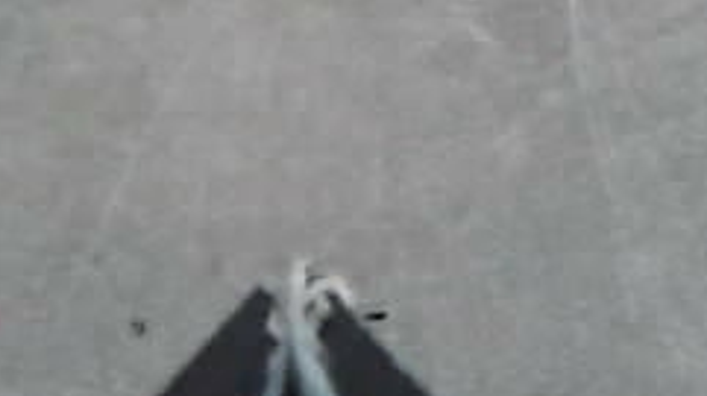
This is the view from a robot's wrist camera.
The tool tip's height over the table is 115 millimeters.
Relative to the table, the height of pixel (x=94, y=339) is 0 millimeters.
